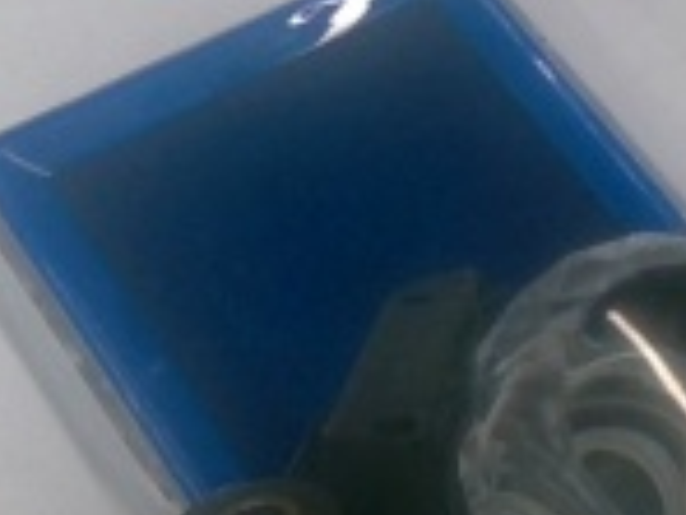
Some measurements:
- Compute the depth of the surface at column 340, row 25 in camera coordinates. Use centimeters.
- Roughly 16.7cm.
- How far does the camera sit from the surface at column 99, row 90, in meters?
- Roughly 0.162m.
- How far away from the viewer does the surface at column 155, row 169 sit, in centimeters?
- Roughly 15.6cm.
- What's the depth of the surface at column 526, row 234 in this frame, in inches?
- Roughly 5.9in.
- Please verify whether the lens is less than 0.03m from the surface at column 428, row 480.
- No.
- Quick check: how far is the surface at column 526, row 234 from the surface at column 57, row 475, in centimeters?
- Roughly 7.5cm.
